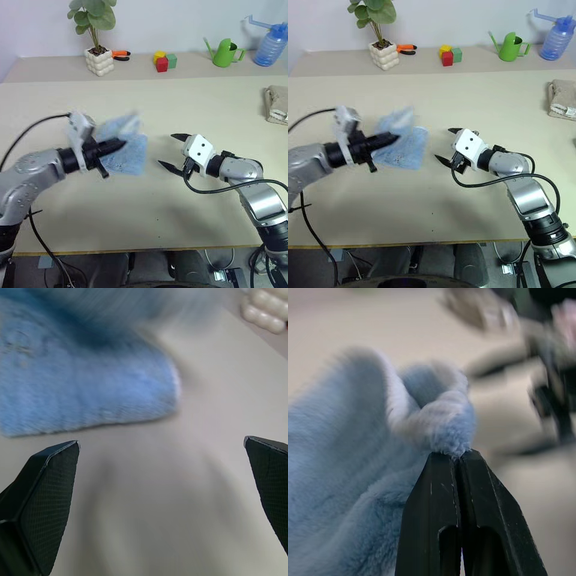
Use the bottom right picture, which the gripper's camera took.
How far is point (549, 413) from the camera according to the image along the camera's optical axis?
0.208 metres

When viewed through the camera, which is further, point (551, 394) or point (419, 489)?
point (551, 394)

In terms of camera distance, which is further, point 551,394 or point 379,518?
point 551,394

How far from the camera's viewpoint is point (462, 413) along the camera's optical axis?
0.087 metres

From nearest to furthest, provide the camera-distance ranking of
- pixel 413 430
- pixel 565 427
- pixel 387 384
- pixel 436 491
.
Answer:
pixel 436 491, pixel 413 430, pixel 387 384, pixel 565 427

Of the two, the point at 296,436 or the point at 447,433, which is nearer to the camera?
the point at 447,433

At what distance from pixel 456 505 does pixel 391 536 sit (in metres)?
0.031

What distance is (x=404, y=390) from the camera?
12.2cm

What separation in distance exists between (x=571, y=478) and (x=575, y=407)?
100 mm

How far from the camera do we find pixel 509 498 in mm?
68

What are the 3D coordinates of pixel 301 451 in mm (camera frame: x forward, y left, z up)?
(147, 82, -12)

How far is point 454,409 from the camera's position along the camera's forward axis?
0.086m

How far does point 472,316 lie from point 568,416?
0.407 m

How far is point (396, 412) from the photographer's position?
0.340ft

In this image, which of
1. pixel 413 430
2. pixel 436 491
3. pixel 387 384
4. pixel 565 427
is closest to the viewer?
pixel 436 491

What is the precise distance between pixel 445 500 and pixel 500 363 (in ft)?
0.615

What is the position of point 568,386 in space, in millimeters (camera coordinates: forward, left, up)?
(187, -108, 36)

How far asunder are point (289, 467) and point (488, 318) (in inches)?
18.87

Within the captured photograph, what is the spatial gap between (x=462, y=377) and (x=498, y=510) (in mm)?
74

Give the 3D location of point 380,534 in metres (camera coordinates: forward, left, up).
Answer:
(0.082, 0.018, -0.036)

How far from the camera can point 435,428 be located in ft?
0.269

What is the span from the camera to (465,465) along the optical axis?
0.247 ft

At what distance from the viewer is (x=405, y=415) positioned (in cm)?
10.2
